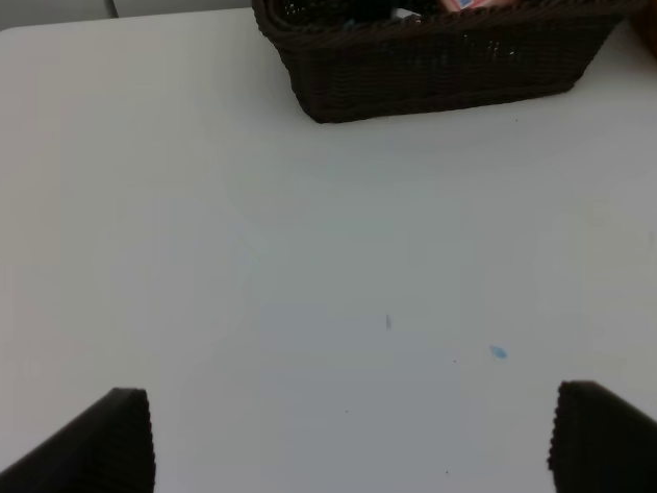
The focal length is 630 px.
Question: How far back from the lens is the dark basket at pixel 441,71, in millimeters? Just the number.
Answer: 507

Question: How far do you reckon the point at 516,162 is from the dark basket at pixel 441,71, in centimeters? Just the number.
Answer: 9.5

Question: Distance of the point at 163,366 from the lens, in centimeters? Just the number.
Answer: 41.2

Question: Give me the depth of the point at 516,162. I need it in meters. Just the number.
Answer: 0.514

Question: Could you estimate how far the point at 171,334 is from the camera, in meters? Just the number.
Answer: 0.427

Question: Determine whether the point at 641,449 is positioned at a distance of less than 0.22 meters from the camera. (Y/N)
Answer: Y

